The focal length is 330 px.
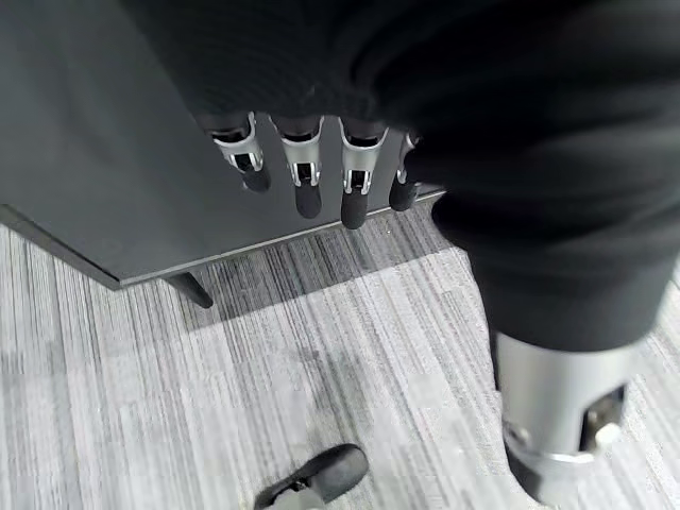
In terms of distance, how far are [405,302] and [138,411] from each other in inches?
21.40

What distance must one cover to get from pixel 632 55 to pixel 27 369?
0.869m

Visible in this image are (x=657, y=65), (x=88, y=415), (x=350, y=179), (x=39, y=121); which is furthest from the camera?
(x=88, y=415)

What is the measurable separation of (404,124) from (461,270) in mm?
727

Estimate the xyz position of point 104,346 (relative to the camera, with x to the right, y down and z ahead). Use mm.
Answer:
(-456, 137, 630)

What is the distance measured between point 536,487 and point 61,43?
1.026 feet

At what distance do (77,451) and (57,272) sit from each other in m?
0.349

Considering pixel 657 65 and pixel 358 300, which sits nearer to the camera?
pixel 657 65

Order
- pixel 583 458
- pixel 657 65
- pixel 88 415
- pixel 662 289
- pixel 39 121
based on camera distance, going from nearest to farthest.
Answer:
pixel 657 65, pixel 662 289, pixel 583 458, pixel 39 121, pixel 88 415

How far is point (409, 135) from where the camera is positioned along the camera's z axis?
0.071m

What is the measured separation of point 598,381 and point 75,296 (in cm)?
83.5

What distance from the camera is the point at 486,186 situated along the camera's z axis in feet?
0.194

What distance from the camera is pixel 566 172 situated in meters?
0.049

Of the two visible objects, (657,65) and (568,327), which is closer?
(657,65)

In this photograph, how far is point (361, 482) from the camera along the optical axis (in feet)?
1.936

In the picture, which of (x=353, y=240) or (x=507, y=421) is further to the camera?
(x=353, y=240)

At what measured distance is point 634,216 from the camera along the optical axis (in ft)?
0.169

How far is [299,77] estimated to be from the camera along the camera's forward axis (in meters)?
0.071

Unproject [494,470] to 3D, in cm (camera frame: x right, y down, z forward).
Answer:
(27.1, 36.1, 61.5)

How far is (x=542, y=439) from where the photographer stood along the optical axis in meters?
0.083

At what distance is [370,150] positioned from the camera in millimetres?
134

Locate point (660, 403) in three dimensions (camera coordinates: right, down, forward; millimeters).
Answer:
(649, 268, 685)

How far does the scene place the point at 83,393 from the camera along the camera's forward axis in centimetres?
60.0
